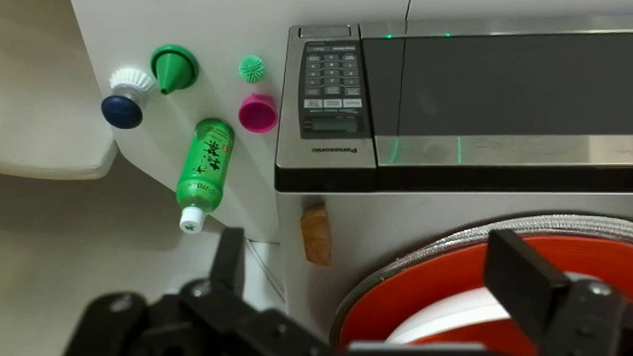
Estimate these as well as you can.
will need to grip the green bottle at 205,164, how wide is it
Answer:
Approximately 6.2 centimeters
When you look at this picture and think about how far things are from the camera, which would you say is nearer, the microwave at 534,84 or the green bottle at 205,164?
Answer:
The microwave
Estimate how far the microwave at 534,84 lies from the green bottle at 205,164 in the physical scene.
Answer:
Approximately 42.4 centimeters
